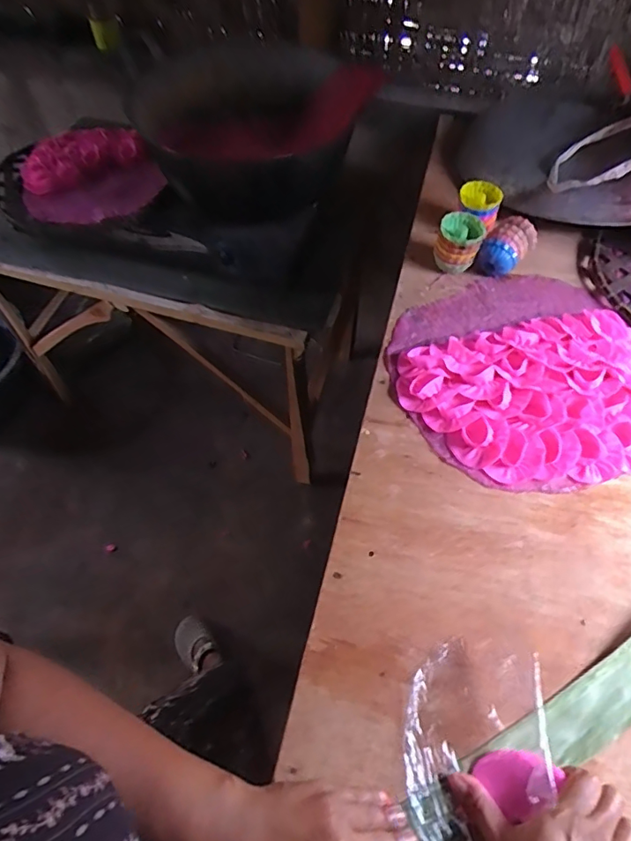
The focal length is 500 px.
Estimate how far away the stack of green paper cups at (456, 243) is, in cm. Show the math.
Edge pixels: (459, 211), (459, 273)
Physical span ≈ 9.3 cm
Span in the image = 273 - 211 = 62 px
Distance = focal length * physical span / span in the image = 500 * 9.3 / 62 = 75.0 cm
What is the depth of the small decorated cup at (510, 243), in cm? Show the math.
Edge pixels: (527, 219), (484, 275)
Physical span ≈ 10.5 cm
Span in the image = sqrt((527 - 484)^2 + (275 - 219)^2) = 71 px
Distance = focal length * physical span / span in the image = 500 * 10.5 / 71 = 73.9 cm
